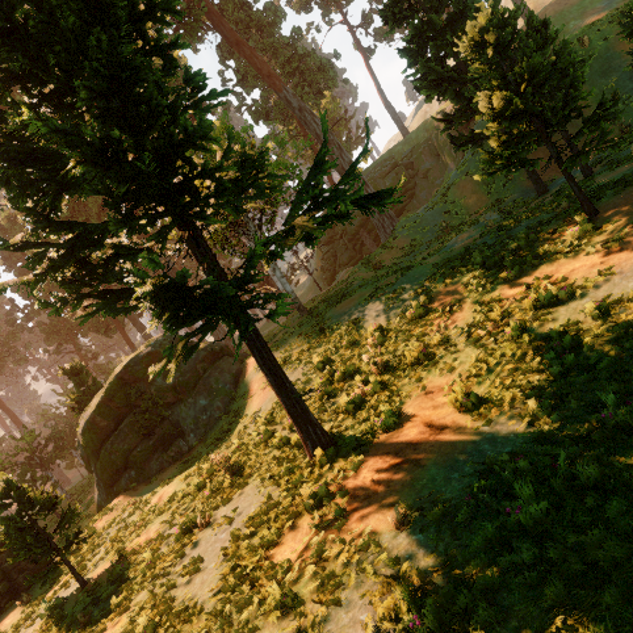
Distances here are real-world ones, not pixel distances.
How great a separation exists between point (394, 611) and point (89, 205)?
38.5 m

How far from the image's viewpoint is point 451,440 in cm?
751

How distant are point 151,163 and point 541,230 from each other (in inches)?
453

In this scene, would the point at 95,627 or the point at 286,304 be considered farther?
the point at 95,627

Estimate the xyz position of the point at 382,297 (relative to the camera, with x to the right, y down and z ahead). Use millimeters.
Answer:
(2605, -728, 16473)

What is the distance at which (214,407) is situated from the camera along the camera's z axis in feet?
60.6

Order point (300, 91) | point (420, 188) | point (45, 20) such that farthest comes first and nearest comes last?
point (420, 188) > point (300, 91) > point (45, 20)

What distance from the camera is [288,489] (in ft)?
29.0

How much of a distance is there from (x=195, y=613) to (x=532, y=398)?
21.0ft

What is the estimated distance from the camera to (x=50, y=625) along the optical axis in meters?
9.86

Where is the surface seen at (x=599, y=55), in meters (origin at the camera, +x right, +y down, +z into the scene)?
(15.26, -14.02, 22.87)

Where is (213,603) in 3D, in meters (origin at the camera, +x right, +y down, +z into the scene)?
(-1.60, 4.45, 6.43)

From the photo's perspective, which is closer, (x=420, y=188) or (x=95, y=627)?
(x=95, y=627)

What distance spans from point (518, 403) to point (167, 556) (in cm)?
804

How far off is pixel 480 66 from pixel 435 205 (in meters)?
17.7

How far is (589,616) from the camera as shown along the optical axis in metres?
3.69

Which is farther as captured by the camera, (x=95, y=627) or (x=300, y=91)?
(x=300, y=91)

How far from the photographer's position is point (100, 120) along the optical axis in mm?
6284

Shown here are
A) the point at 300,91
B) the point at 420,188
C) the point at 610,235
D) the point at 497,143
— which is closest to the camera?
the point at 610,235

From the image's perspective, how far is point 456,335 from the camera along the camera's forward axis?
1140cm

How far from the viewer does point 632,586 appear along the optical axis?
3.72m

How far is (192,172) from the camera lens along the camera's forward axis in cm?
744

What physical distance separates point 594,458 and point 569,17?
41008 mm
